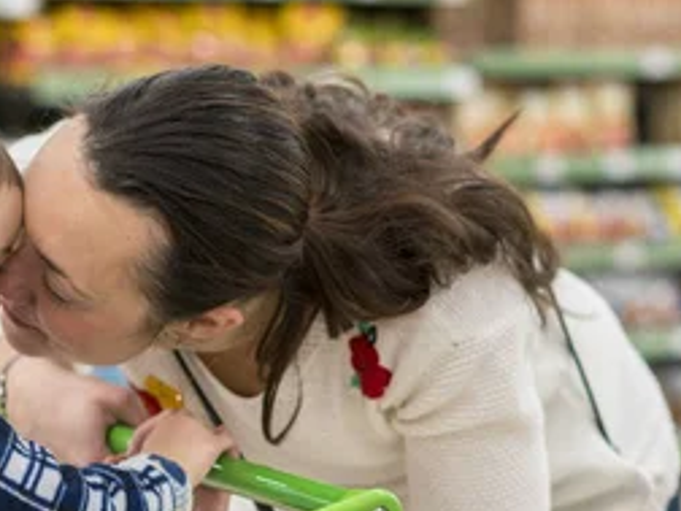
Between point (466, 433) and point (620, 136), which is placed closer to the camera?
point (466, 433)

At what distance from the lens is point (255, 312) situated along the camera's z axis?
170cm

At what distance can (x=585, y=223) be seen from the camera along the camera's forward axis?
538 cm

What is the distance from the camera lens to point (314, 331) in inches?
69.6

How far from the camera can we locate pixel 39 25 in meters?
4.50

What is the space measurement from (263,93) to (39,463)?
370 mm

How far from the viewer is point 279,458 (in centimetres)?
189

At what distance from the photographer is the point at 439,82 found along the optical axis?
16.3ft

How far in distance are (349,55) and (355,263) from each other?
3286mm

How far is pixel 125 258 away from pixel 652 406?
793 mm

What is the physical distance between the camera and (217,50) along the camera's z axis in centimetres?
471

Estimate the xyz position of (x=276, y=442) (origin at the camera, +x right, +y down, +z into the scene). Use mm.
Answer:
(-61, 178, 1821)

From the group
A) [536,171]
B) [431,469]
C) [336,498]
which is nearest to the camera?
[336,498]

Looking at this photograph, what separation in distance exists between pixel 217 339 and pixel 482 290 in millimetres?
265

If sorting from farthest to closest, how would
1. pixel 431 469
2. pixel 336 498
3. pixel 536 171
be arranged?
pixel 536 171
pixel 431 469
pixel 336 498

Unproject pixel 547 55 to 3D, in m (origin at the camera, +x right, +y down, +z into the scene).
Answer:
(0.57, -0.55, 5.28)

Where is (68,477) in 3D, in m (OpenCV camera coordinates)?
(-0.20, 0.16, 1.41)

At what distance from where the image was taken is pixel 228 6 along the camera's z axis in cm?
486

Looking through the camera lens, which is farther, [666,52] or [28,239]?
[666,52]

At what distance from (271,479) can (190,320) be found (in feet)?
0.52

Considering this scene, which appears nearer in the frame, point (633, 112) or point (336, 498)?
point (336, 498)

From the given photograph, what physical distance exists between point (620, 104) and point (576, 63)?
0.81 ft

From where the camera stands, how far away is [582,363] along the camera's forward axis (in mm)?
1988
